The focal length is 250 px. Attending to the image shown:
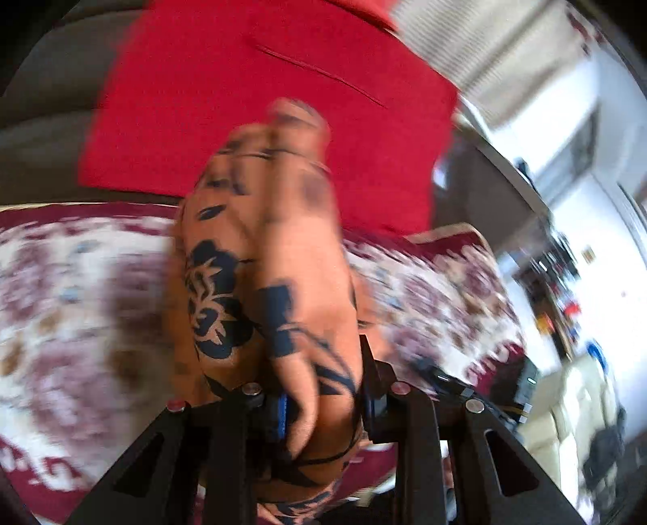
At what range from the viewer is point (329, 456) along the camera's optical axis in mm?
75

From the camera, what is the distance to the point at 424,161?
1.986 feet

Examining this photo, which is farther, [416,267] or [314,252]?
[416,267]

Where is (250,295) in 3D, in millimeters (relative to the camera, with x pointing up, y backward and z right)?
(-7, -91, -27)

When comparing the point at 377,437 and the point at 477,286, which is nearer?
the point at 377,437

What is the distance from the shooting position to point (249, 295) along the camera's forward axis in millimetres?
91

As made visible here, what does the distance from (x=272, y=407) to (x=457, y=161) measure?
1.115 m

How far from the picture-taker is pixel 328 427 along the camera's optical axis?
0.251ft

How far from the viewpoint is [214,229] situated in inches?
3.84

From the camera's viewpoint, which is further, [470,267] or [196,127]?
[470,267]

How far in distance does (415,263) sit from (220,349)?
1.881ft

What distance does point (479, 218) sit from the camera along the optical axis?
85.8cm

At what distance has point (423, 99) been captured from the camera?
51.3 centimetres

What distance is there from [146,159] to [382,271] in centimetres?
48.8

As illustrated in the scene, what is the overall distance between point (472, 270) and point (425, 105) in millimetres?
504

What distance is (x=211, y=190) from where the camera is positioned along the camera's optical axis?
0.343 ft

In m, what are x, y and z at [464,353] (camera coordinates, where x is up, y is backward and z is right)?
(-0.169, -0.468, 0.318)

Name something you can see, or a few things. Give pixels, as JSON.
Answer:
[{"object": "blanket", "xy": [81, 303]}]
